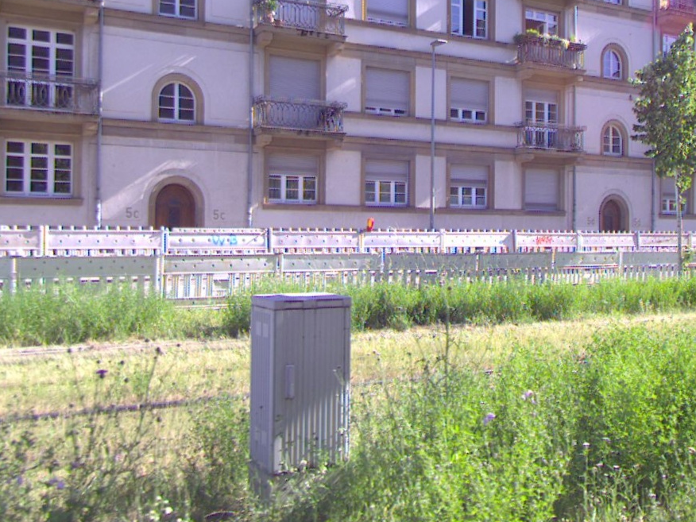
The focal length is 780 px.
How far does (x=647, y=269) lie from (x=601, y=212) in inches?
648

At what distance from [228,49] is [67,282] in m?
15.6

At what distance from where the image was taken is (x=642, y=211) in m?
34.0

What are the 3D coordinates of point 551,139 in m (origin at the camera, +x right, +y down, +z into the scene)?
(8.45, -4.83, 31.72)

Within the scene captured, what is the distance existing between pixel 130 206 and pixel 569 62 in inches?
701

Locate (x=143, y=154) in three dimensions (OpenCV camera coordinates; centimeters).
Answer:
(-625, -314, 2416)

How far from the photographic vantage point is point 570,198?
31.9 meters

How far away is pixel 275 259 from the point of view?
14380 mm

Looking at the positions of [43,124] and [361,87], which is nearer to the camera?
[43,124]

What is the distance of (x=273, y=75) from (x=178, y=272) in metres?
14.1

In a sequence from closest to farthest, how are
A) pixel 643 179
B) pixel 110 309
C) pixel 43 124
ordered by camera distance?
pixel 110 309
pixel 43 124
pixel 643 179

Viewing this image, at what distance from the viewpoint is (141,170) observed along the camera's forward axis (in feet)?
79.3

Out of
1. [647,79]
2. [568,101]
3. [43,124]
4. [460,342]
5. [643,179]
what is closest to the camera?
[460,342]

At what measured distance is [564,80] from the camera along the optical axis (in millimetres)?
31622

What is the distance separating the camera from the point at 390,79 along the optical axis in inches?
1111

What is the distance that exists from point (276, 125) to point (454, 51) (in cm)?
821

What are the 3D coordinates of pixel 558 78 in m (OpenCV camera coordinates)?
(8.71, -7.24, 31.51)

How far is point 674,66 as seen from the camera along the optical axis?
57.5 feet

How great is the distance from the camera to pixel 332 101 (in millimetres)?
26066

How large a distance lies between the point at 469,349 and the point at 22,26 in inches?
743

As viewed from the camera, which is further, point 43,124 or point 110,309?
point 43,124

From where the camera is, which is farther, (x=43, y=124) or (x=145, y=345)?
(x=43, y=124)

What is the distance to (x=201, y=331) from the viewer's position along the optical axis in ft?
36.5
